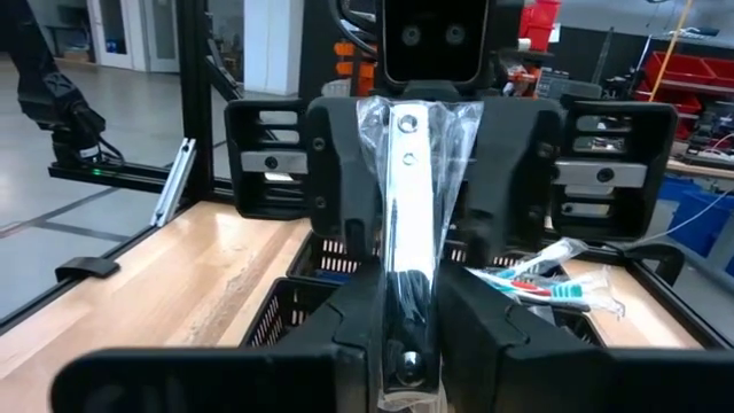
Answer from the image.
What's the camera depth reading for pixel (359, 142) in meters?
0.13 m
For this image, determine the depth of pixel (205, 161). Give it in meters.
0.62 m
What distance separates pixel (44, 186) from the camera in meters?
2.48 m
